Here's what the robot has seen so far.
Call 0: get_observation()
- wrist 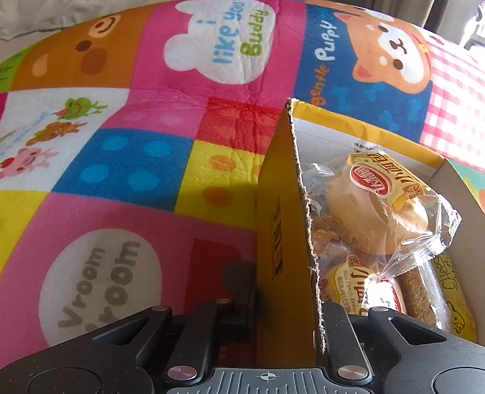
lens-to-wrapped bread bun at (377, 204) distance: 14.3 cm.
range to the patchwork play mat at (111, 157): 22.4 cm.
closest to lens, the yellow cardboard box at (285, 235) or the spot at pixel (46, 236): The yellow cardboard box at (285, 235).
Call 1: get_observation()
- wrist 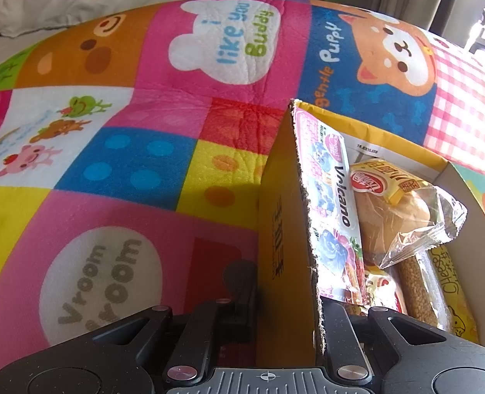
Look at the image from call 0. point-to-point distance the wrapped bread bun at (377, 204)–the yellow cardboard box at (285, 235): 6.3 cm.
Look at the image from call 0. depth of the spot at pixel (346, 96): 33.7 cm.
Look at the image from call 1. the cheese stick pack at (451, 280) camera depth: 15.4 cm.
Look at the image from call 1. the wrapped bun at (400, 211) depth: 13.6 cm.
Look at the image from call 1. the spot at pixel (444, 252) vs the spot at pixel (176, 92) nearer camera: The spot at pixel (444, 252).
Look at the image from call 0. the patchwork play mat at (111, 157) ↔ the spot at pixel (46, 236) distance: 9.1 cm.
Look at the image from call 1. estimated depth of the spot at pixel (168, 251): 17.1 cm.
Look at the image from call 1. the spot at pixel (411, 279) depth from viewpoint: 14.3 cm.
